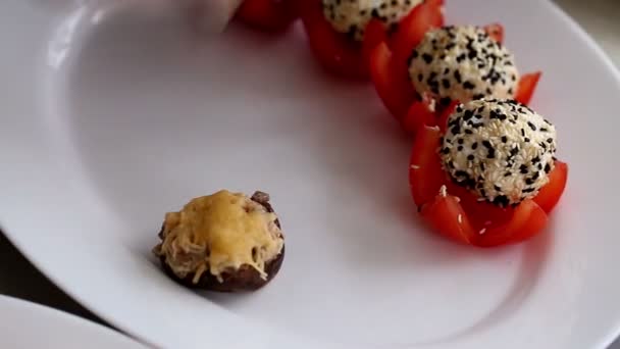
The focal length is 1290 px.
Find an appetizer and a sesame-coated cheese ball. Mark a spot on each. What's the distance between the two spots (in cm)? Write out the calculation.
Appetizer: pixel (447, 73), depth ≈ 44.9 cm
Sesame-coated cheese ball: pixel (499, 150), depth ≈ 41.6 cm
Difference across the image ≈ 3.0 cm
Depth difference = 44.9 - 41.6 = 3.3 cm
Straight-line distance = √(difference across the image² + depth difference²) = √(3.0² + 3.3²) = 4.5 cm
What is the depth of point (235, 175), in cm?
44.2
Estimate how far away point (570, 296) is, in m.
0.41
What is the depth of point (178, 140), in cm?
44.9
